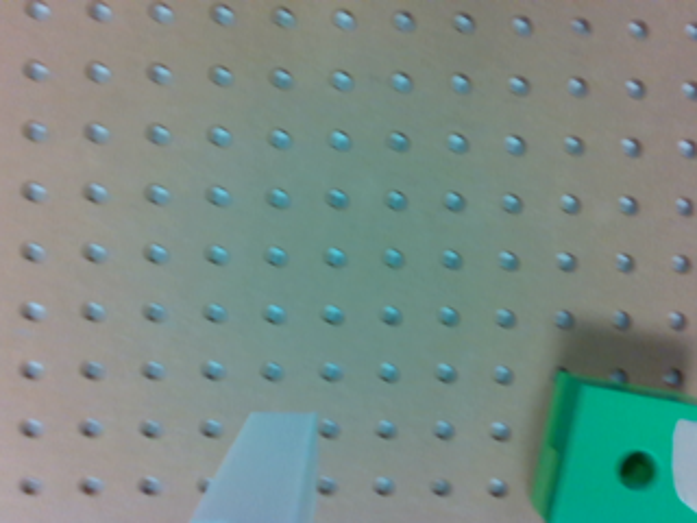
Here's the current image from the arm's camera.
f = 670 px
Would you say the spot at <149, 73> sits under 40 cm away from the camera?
yep
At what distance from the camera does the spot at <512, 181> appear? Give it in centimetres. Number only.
29.0
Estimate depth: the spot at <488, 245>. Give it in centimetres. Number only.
29.1
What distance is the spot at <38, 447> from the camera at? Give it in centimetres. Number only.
28.7
